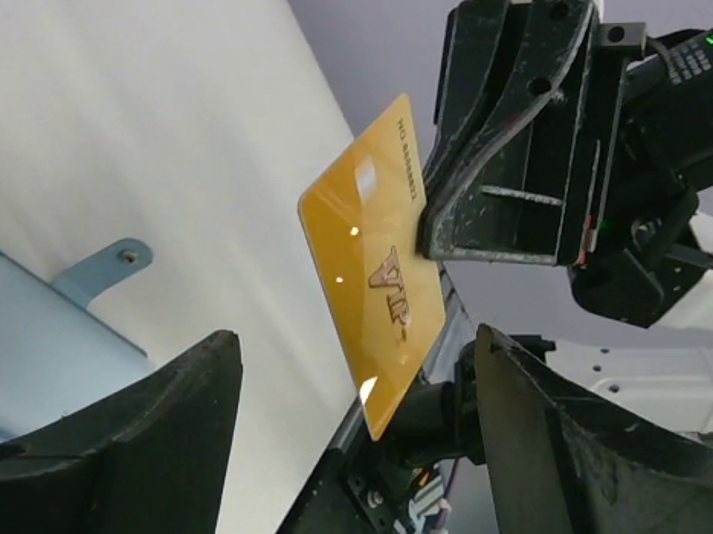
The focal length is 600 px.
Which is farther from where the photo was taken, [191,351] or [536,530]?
[191,351]

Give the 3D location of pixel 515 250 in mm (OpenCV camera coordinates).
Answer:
(59, -6, 222)

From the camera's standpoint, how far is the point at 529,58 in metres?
0.215

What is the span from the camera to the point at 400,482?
50.6cm

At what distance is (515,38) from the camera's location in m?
0.227

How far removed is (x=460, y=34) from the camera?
233 mm

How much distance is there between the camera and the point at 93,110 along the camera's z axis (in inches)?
14.34

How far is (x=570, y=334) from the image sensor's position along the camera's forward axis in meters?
0.791

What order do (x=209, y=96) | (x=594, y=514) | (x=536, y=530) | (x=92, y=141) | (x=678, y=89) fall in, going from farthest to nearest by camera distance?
(x=209, y=96) > (x=92, y=141) > (x=678, y=89) > (x=536, y=530) > (x=594, y=514)

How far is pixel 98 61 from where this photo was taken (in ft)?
1.251

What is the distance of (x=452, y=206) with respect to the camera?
17.9cm

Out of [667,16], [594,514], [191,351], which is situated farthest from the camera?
[667,16]

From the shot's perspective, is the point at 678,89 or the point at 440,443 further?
the point at 440,443

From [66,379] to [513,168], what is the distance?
0.732 feet

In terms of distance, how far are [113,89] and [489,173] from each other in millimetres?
288

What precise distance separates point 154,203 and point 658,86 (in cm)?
29.4

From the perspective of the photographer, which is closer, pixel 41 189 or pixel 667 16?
pixel 41 189

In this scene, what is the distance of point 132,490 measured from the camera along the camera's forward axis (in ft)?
0.255

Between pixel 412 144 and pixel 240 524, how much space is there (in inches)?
11.14

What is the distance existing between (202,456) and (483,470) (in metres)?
0.641

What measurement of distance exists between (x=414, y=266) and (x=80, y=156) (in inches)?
9.95

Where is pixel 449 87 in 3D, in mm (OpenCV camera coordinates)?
(35, -67, 222)

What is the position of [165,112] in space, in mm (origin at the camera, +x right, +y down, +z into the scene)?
(-136, -111, 423)
